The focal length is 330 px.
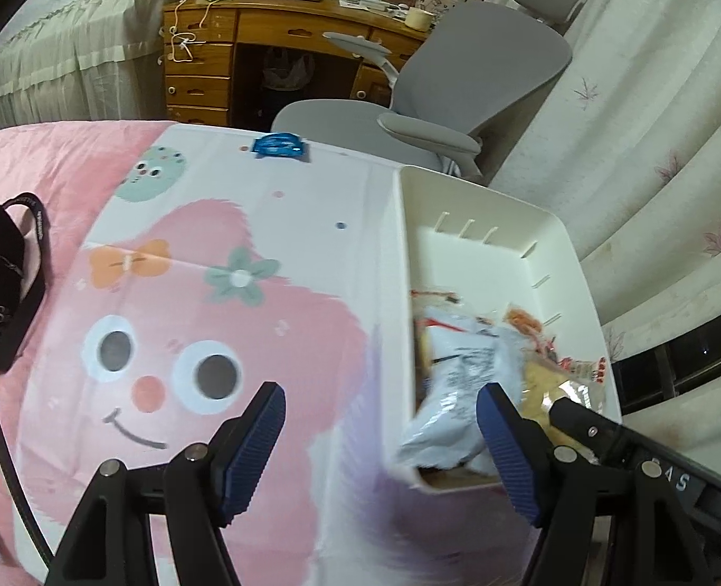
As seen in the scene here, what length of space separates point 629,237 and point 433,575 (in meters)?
0.449

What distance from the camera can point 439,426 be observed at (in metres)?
0.179

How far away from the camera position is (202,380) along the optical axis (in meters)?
0.256

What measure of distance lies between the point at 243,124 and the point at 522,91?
129.4 cm

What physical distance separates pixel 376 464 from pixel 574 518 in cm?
23.2

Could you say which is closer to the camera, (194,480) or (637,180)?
(194,480)

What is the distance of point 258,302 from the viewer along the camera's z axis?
307 millimetres

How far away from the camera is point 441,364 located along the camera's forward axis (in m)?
0.206

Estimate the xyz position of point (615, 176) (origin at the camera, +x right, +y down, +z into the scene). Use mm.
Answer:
(370, -177, 344)

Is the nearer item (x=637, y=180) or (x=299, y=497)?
(x=299, y=497)

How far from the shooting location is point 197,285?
0.299 meters

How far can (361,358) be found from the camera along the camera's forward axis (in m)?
0.304

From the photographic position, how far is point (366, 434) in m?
0.267

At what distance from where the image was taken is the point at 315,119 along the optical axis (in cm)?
82.7

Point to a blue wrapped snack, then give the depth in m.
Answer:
(280, 147), 0.411 m

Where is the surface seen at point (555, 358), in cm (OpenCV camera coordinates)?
(23.3, 7.8, 33.3)

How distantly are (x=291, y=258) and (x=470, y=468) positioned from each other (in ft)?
0.868

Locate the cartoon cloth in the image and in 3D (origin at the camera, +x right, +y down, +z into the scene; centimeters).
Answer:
[210, 283], at (-15.1, -1.0, 30.4)

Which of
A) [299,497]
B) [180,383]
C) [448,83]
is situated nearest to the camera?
[299,497]
